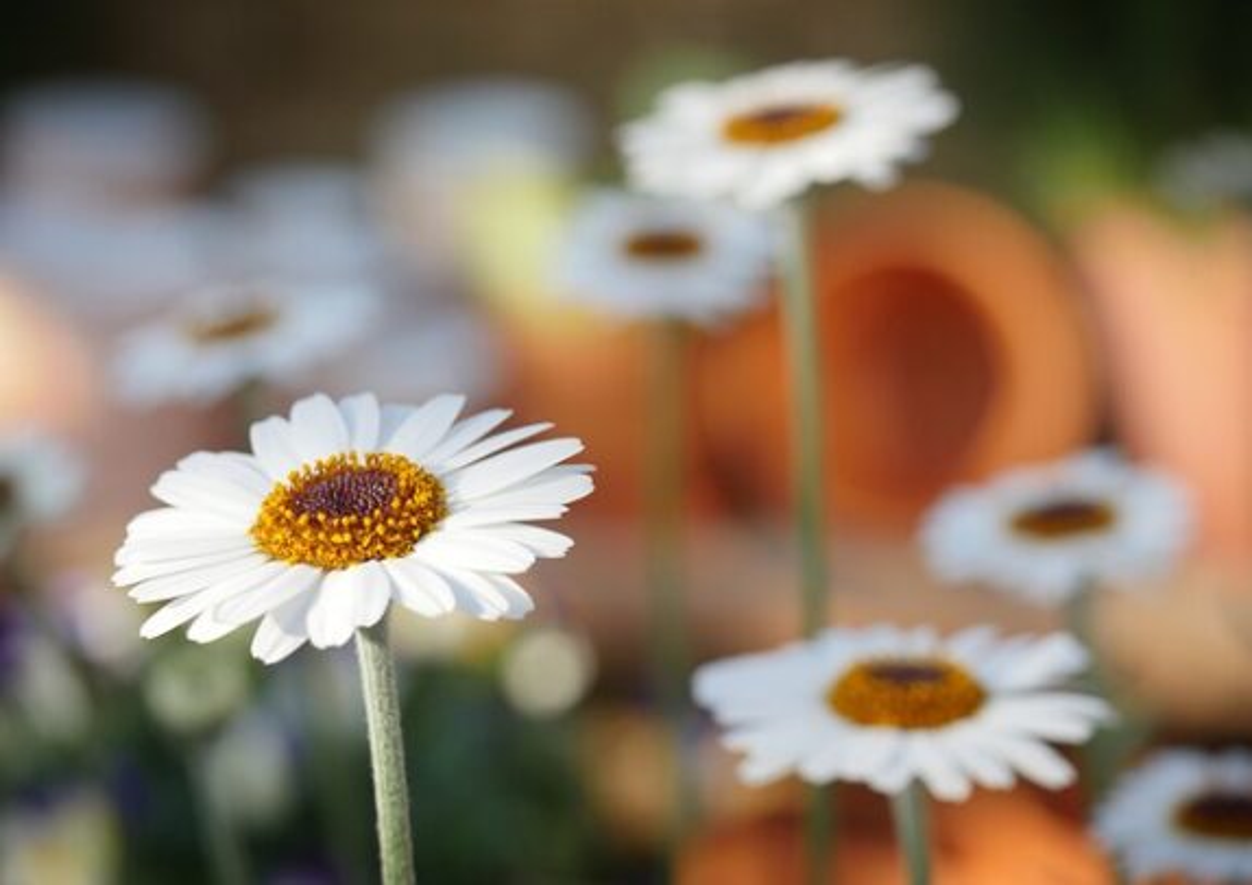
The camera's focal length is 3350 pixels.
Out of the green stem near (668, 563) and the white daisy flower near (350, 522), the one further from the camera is the green stem.
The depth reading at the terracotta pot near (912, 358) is 94.1 centimeters.
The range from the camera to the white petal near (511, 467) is 37.5 centimeters.
